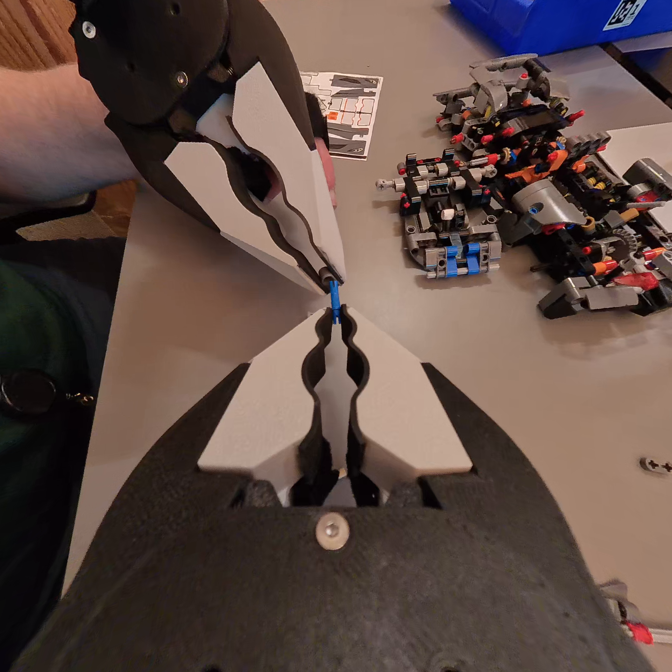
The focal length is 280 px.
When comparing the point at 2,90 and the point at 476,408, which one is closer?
the point at 476,408

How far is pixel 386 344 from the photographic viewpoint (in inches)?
4.07

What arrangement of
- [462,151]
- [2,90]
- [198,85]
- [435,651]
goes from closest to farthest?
[435,651], [198,85], [2,90], [462,151]

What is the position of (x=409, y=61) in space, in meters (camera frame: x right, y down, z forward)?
(0.095, -0.357, 0.366)

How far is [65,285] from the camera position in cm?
29.2

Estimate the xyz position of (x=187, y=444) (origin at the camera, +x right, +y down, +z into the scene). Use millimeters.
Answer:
(-36, 26, 68)

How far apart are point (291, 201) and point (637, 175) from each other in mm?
267

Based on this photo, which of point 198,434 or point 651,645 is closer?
point 198,434

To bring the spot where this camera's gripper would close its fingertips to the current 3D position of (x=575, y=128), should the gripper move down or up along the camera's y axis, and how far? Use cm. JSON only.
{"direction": "up", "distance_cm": 20.9}

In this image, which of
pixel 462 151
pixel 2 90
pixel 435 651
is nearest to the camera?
pixel 435 651

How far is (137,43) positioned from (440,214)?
214 millimetres

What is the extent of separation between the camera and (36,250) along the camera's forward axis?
1.057ft

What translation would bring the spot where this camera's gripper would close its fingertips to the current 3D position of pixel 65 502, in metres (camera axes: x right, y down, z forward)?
(-0.190, 0.132, 0.045)

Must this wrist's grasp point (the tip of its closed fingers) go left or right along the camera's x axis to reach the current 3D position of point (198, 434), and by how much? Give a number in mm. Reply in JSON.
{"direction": "left", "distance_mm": 35}

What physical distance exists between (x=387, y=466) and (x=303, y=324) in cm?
6.5

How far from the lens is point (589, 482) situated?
166 millimetres

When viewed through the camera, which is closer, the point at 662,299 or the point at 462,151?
the point at 662,299

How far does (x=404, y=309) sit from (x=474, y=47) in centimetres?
42.3

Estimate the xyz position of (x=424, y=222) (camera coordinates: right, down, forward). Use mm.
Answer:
(76, -97, 243)

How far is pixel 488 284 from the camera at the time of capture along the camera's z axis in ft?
0.737

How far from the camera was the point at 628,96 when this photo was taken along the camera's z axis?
326 millimetres

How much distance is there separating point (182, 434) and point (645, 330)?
29.7 centimetres

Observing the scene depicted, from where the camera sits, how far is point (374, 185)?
0.274 metres

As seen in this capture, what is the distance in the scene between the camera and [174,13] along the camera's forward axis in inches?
4.67

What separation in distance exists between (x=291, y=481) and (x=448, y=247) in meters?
0.198

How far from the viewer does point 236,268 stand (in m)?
0.235

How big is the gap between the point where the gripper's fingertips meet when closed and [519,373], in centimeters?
13.9
